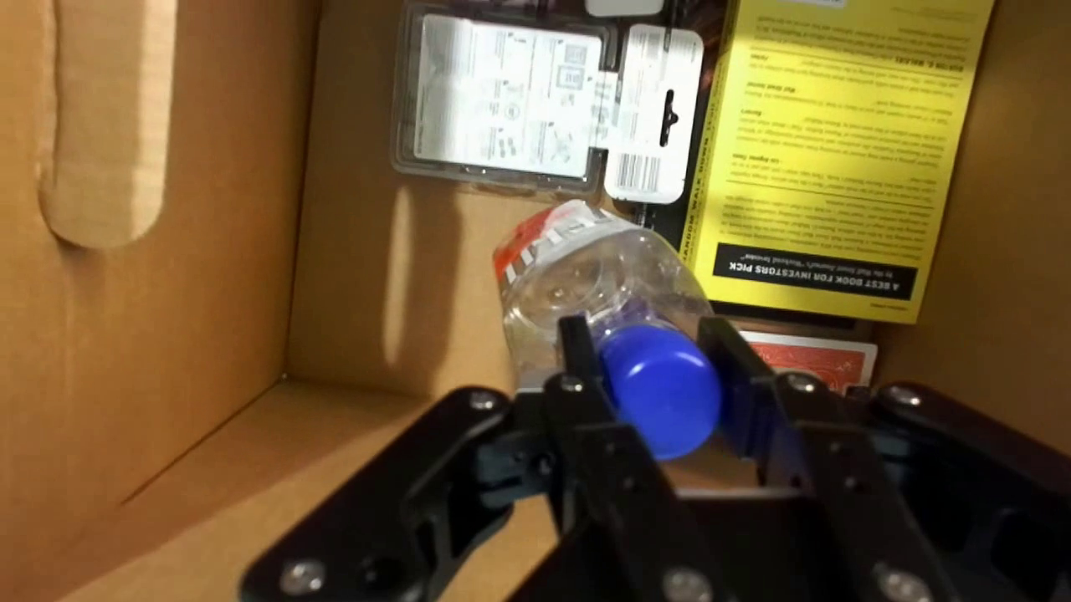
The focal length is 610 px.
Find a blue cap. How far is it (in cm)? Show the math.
Location: (665, 398)
Opposite edges: (643, 325), (686, 454)
Size in pixels = sqrt((686 - 643)**2 + (454 - 325)**2) = 136 px
True size ~ 3.4 cm
Distance from the camera = focal length * true size / size in pixels = 610 * 3.4 / 136 = 15.2 cm
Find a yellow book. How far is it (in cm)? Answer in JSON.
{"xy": [837, 150], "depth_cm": 34.9}
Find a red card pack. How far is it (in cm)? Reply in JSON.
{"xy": [825, 359], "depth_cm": 39.4}
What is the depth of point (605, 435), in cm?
10.1
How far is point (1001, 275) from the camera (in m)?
0.311
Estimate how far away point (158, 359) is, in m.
0.246
